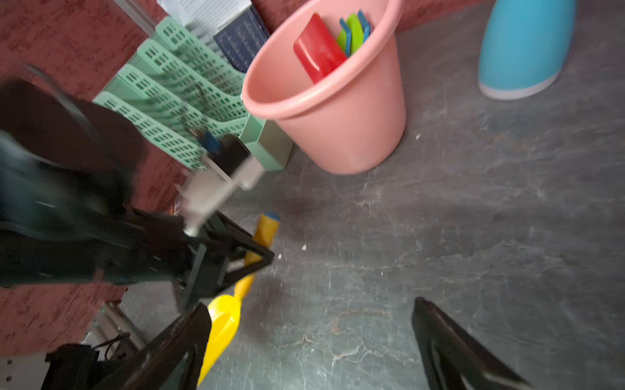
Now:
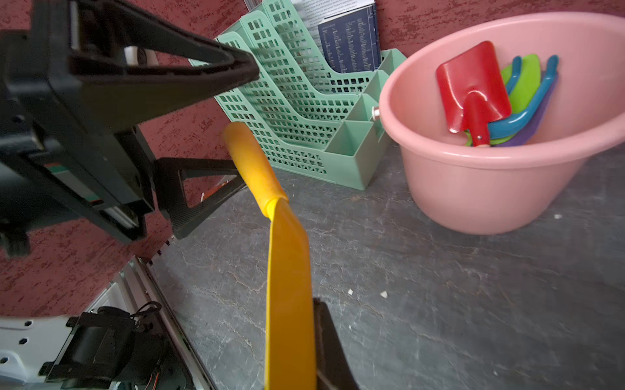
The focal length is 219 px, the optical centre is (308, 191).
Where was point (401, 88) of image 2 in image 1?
[263, 72]
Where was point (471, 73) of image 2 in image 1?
[316, 41]
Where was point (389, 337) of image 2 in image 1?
[309, 279]
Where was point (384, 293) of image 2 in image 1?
[304, 247]
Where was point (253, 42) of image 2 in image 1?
[157, 68]
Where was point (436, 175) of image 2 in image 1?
[297, 132]
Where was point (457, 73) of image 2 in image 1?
[309, 44]
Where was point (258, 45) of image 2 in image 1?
[163, 70]
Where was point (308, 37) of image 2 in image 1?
[208, 50]
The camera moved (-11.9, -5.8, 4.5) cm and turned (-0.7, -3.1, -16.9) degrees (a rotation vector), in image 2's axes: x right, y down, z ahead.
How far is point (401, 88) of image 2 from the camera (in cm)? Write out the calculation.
In image 1: (263, 72)
Lens distortion: small, but non-square pixels can throw off triangulation
Depth by eye ≈ 29.0 cm
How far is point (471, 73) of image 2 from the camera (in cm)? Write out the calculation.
In image 1: (316, 41)
Lens distortion: small, but non-square pixels can throw off triangulation
Depth by eye ≈ 28.2 cm
